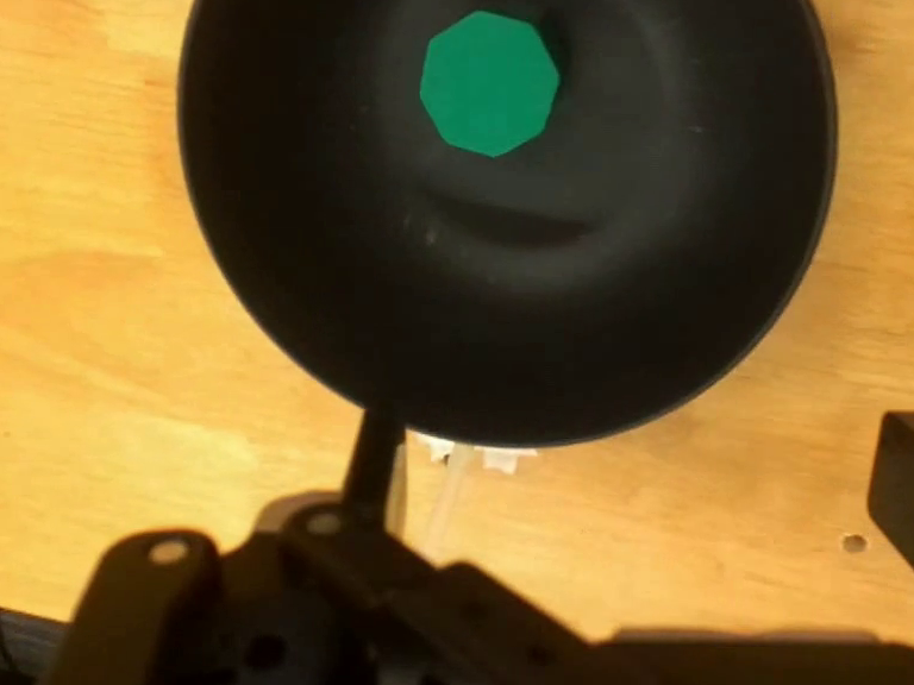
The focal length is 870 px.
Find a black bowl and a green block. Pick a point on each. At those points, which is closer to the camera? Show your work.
Black bowl: at (519, 295), depth ≈ 30.8 cm
Green block: at (487, 73), depth ≈ 23.9 cm
Compare the depths: 23.9 < 30.8
Answer: green block
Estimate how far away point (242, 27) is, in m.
0.236
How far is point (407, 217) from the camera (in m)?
0.307
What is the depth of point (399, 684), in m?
0.096
